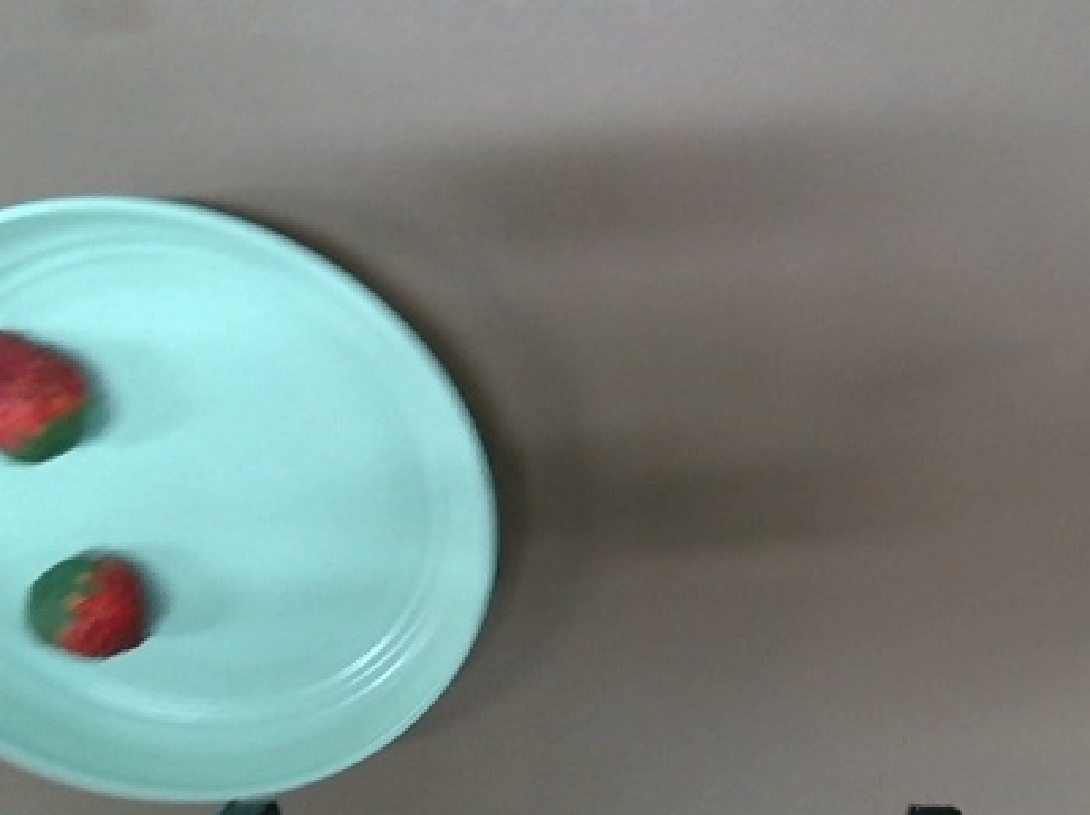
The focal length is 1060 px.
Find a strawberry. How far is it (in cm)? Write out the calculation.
Pixel: (23, 403)
Endpoints: (2, 450), (46, 348)
Size in pixels = √((46 - 2)² + (450 - 348)²) = 111 px
True size ≈ 3.1 cm
Distance from the camera = focal length × true size / size in pixels = 1060 × 3.1 / 111 = 29.6 cm
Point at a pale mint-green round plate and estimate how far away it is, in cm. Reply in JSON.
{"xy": [284, 460], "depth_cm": 32.8}
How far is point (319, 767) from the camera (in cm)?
34.6
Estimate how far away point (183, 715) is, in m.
0.351
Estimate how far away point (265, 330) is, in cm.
31.3
